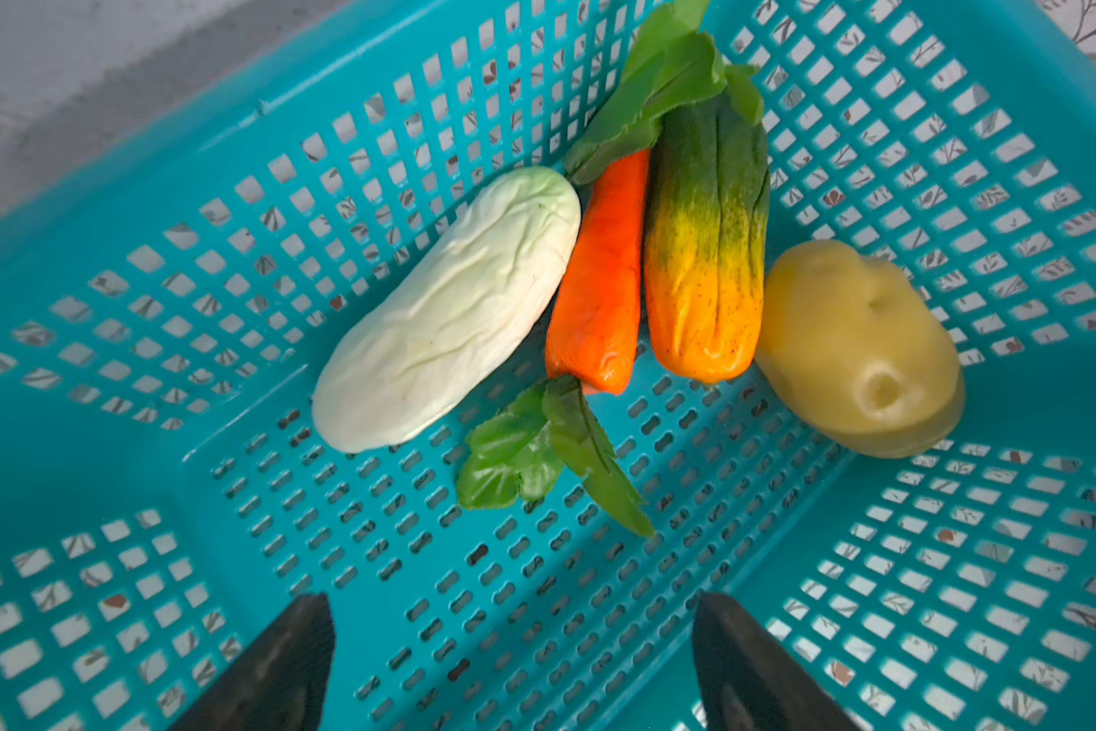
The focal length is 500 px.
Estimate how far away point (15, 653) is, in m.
0.127
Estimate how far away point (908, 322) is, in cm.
18.7
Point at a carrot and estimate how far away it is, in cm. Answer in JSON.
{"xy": [594, 272], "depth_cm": 20.4}
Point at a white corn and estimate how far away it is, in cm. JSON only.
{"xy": [452, 311], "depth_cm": 18.4}
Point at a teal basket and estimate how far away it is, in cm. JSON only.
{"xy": [1000, 125], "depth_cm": 17.1}
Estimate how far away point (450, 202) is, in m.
0.206
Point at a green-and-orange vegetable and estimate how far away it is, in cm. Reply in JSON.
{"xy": [706, 242], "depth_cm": 19.6}
